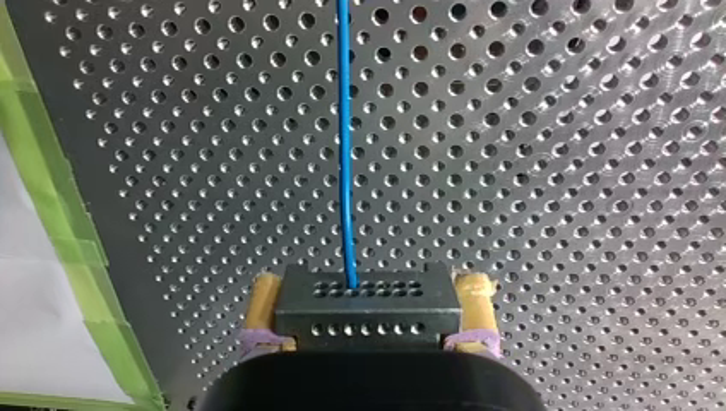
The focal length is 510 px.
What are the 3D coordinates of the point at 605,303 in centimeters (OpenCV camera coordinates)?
(17.0, 5.9, 36.5)

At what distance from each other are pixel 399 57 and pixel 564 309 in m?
0.22

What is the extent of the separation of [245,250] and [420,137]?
6.24 inches

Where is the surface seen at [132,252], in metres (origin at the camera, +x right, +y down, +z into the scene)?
(-0.179, 0.025, 0.399)

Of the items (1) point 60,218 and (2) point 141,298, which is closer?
(1) point 60,218

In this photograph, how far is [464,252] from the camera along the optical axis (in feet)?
1.17

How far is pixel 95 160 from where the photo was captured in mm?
352

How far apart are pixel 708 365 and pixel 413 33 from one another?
0.33 meters

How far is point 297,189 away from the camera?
34.3cm

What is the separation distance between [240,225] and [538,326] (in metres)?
0.23

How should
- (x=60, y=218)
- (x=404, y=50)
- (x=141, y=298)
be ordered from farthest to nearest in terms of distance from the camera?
(x=141, y=298)
(x=60, y=218)
(x=404, y=50)

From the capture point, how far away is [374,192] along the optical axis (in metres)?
0.34

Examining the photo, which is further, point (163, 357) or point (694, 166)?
point (163, 357)

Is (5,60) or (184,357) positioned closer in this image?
(5,60)

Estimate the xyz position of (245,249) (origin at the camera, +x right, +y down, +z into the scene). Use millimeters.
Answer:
(-88, 22, 380)

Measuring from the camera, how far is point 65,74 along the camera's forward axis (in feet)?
1.04

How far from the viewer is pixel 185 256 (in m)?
0.39

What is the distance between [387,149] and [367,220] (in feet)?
0.18

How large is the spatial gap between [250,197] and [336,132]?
0.265 feet

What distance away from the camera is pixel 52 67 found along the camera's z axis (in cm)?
31.6

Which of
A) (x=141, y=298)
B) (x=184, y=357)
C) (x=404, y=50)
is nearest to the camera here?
(x=404, y=50)

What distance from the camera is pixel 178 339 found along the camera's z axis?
0.45m

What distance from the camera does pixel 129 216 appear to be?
378mm
